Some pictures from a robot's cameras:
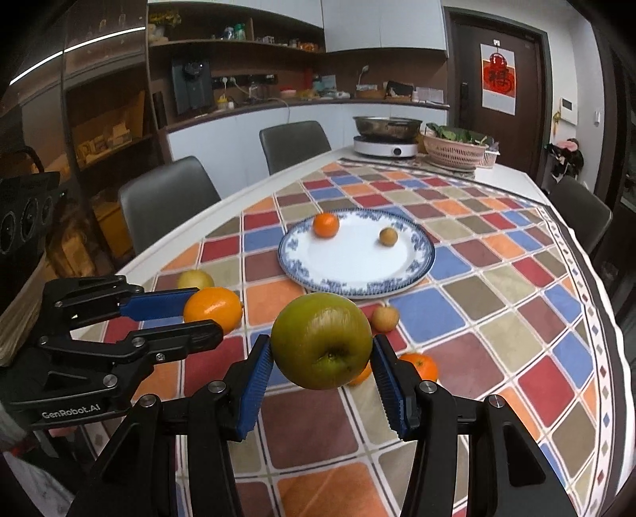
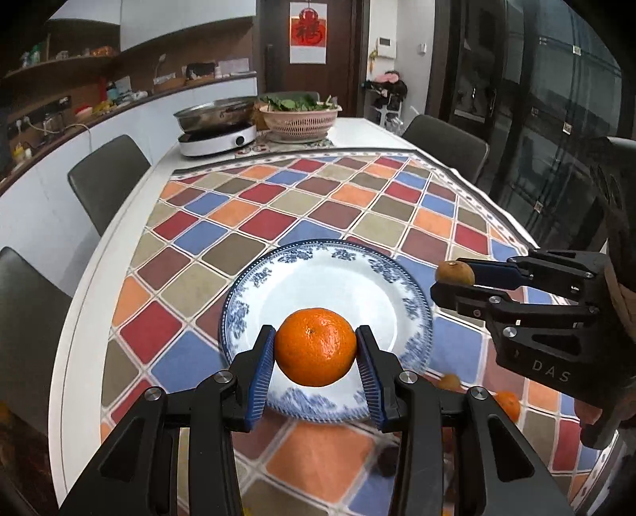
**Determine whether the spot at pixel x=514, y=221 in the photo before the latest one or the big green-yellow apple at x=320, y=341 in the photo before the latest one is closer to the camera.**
The big green-yellow apple at x=320, y=341 in the photo before the latest one

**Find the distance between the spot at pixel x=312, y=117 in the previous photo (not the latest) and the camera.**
Approx. 146.2 cm

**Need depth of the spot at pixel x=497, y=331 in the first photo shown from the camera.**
Approx. 21.2 cm

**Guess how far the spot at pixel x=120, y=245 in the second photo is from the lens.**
Approx. 33.1 cm

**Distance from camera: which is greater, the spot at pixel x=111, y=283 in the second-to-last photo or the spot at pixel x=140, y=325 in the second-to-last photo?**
The spot at pixel x=140, y=325 in the second-to-last photo

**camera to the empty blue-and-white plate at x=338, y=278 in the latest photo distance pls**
Approx. 28.4 cm

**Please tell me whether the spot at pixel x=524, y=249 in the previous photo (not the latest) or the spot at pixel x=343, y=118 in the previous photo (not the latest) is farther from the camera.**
The spot at pixel x=343, y=118 in the previous photo (not the latest)

